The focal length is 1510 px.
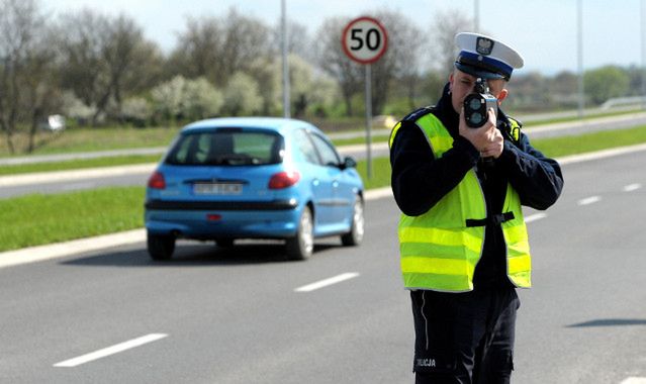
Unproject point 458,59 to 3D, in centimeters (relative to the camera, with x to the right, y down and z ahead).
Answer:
(44, -43, 485)

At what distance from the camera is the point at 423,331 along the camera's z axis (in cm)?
494

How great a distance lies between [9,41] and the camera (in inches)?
2704

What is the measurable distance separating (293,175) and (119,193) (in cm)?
1227

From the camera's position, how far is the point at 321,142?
16.7 meters

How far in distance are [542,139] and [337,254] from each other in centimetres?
4128

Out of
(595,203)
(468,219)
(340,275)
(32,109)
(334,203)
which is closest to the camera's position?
(468,219)

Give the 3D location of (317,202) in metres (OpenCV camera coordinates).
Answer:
(-0.05, 0.11, 15.64)

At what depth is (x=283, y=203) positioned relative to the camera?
14.9 meters

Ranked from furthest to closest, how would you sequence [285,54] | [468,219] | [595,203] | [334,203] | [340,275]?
[285,54], [595,203], [334,203], [340,275], [468,219]

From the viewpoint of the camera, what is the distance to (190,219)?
14.9 metres

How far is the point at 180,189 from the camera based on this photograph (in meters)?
15.0

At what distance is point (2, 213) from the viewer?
75.0ft

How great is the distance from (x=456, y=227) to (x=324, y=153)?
38.6 ft

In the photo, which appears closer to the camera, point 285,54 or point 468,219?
point 468,219

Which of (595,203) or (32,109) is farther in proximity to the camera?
(32,109)

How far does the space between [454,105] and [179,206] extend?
10.3 m

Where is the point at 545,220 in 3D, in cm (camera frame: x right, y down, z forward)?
(297, 39, 2016)

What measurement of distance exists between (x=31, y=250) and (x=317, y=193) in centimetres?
323

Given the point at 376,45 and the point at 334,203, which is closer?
the point at 334,203

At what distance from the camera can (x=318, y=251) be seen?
16453 millimetres

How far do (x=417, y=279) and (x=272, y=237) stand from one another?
9936mm

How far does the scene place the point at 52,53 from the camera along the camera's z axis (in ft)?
228
